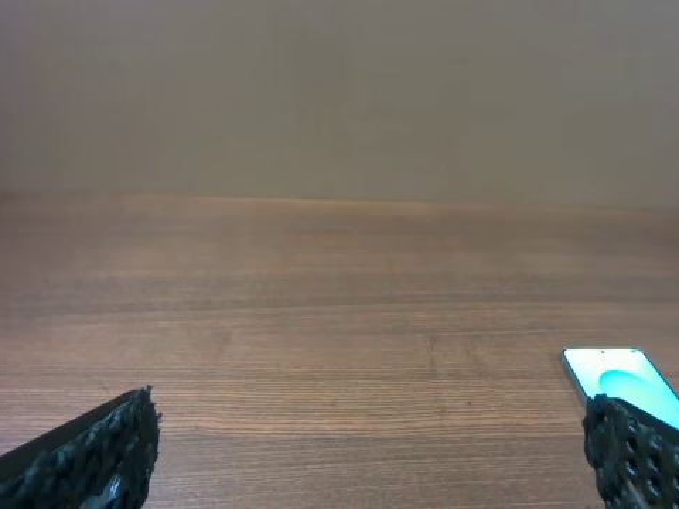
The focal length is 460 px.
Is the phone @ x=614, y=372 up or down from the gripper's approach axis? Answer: Down.
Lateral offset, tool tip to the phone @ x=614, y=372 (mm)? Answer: Right: 180 mm.
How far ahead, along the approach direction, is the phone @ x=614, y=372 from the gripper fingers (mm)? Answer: Approx. 206 mm.
